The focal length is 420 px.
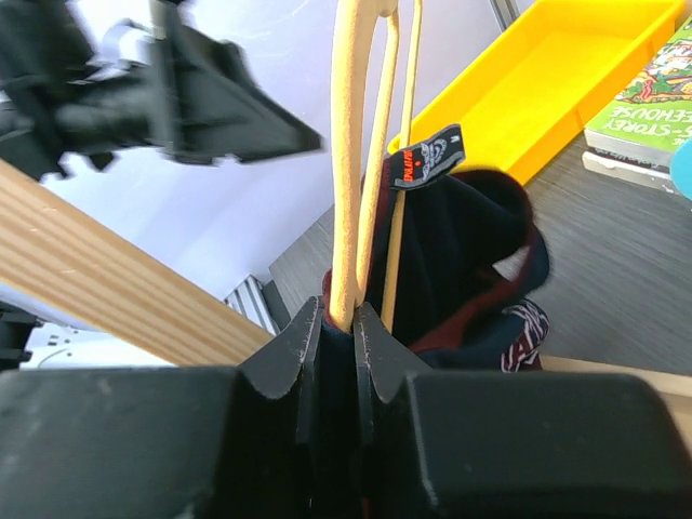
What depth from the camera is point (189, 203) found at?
2.487 feet

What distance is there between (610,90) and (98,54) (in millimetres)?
585

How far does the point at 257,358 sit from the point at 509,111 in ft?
2.328

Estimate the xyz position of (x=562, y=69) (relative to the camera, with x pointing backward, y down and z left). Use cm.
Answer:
(-66.7, -30.1, -34.3)

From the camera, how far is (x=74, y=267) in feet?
0.692

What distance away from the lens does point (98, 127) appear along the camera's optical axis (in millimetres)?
325

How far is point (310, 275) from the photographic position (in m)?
0.769

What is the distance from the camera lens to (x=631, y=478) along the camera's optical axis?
1.15 inches

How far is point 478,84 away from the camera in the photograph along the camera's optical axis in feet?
2.402

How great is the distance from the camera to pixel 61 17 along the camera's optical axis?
296 mm

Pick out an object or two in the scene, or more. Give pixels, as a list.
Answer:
- yellow hanger (348, 161)

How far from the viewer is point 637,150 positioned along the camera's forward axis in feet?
1.542

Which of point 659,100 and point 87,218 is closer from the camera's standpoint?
point 87,218

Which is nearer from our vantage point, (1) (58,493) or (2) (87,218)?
(1) (58,493)

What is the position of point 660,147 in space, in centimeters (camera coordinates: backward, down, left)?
(-44.5, -11.8, -33.2)

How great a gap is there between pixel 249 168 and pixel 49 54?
473 mm

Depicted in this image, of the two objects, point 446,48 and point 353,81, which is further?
point 446,48

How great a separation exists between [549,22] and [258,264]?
2.275ft
